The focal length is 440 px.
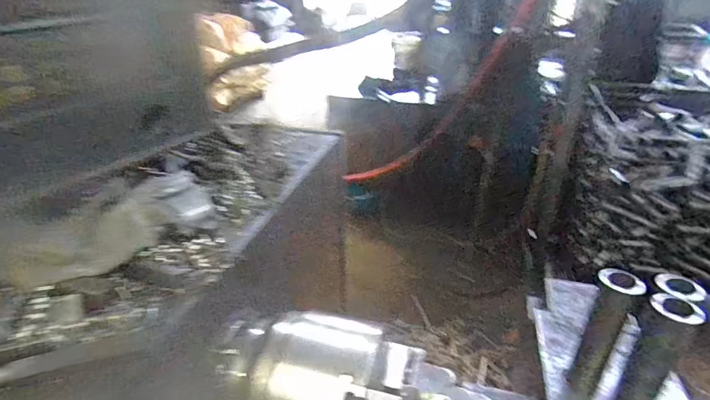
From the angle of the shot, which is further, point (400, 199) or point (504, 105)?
point (400, 199)

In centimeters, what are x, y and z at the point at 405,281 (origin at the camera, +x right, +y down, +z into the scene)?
(25.9, 42.3, 226.3)

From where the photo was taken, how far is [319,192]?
2.696 ft

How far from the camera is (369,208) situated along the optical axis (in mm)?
2565

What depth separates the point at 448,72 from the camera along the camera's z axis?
2435mm

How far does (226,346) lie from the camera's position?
496mm

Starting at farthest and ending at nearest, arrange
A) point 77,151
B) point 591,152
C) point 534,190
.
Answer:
point 534,190 > point 591,152 > point 77,151

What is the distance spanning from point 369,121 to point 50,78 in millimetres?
2169

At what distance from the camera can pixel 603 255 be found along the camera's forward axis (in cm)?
194.8

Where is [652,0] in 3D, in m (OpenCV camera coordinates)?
(1.443, -0.964, 2.223)

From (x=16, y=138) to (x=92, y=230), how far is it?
11.3 centimetres

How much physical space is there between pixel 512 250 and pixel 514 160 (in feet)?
1.511

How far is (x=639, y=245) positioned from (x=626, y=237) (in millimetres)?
59

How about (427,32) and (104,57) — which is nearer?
(104,57)

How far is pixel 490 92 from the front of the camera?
2242 millimetres

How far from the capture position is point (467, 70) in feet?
7.707

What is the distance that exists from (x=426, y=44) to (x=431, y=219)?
99.4 cm

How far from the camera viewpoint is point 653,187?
1.758 meters

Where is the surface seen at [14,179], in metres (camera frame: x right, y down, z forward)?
(-0.338, -0.020, 0.421)

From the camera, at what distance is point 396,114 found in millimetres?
2472

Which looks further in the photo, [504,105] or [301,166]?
[504,105]

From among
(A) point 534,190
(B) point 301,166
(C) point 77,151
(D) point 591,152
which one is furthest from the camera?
(A) point 534,190

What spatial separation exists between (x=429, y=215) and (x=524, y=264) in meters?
0.558
